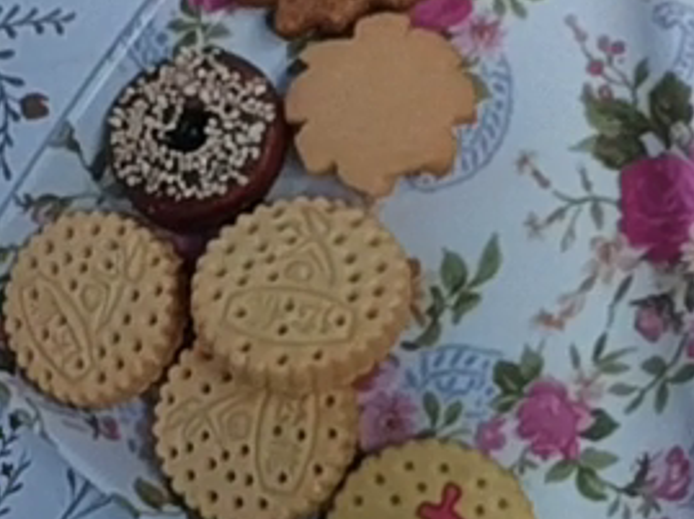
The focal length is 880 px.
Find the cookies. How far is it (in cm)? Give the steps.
Pixel: (285, 318)
Edge pixels: (230, 368), (378, 220)
Apparent size = √((378 - 230)² + (368 - 220)²) = 209 px
Physical size ≈ 4.7 cm
Depth = focal length · physical size / apparent size = 880 · 4.7 / 209 = 19.8 cm
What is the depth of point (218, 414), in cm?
19.5
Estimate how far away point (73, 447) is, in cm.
19.6
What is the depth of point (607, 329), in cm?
19.6
